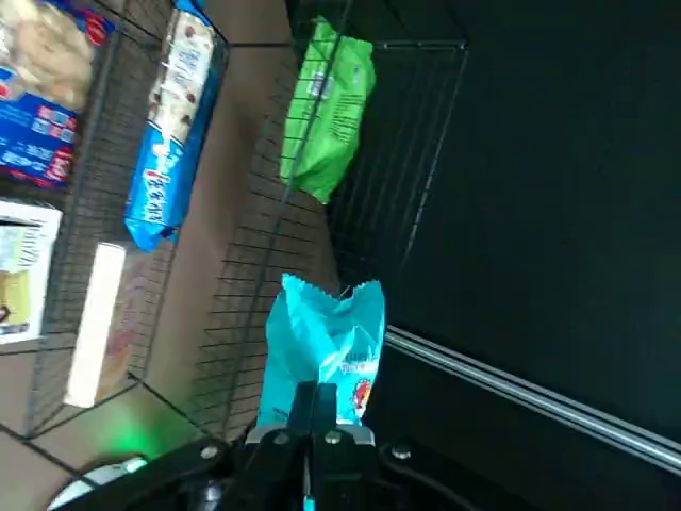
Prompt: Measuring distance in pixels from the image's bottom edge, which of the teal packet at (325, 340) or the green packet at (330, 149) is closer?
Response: The teal packet.

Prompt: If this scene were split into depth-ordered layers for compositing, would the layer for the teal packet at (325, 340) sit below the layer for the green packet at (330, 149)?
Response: No.

